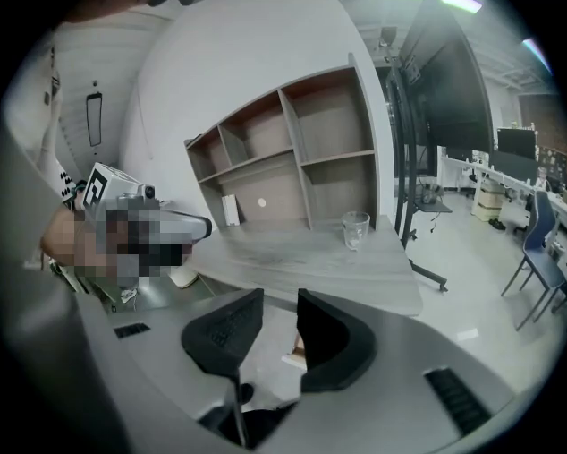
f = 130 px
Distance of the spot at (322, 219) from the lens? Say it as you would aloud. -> sixty-four centimetres
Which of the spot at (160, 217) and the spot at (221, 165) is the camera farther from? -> the spot at (221, 165)
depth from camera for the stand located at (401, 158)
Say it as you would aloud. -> eighty centimetres
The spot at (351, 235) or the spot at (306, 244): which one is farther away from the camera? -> the spot at (306, 244)
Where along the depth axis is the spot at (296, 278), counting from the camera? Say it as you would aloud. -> thirty-six centimetres
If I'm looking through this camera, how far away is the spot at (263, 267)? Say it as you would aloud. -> forty-four centimetres
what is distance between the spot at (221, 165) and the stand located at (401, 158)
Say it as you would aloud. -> one hundred thirty-five centimetres
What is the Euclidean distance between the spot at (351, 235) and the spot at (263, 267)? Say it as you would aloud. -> thirty centimetres
